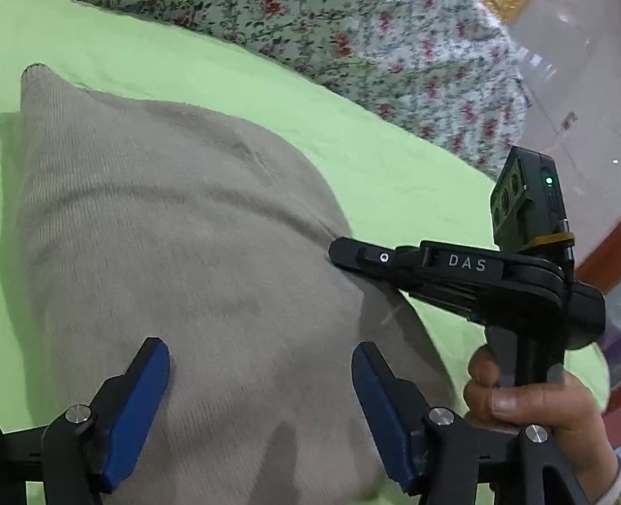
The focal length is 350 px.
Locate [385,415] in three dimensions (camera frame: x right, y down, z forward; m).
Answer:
(0.021, 0.042, 0.084)

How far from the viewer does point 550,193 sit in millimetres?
175

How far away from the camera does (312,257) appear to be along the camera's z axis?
210mm

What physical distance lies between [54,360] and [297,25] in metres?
0.557

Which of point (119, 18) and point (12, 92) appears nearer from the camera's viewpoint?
point (12, 92)

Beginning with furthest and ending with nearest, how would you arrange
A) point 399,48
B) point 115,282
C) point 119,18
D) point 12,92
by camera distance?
point 399,48 → point 119,18 → point 12,92 → point 115,282

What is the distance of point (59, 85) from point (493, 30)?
0.910 m

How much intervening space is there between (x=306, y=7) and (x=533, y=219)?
1.564ft

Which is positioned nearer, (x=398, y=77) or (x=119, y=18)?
(x=119, y=18)

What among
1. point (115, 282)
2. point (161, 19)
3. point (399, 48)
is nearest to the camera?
point (115, 282)

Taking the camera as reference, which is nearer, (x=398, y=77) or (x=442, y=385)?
(x=442, y=385)

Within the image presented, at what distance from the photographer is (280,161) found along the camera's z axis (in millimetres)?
265

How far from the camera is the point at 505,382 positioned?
17.3cm

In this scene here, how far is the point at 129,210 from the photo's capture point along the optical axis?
0.141 m

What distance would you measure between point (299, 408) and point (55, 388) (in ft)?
0.337

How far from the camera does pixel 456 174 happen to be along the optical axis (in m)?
0.717

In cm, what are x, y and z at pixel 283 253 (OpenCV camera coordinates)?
(-1.5, 0.0, 19.4)

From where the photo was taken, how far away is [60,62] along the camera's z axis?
24.1 cm

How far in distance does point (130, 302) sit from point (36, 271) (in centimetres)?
4.8

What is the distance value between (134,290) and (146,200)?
48 mm

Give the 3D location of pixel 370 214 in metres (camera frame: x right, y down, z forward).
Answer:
(0.071, -0.044, 0.408)

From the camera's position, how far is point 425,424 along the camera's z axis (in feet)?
0.244

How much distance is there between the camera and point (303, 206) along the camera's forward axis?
0.790 ft
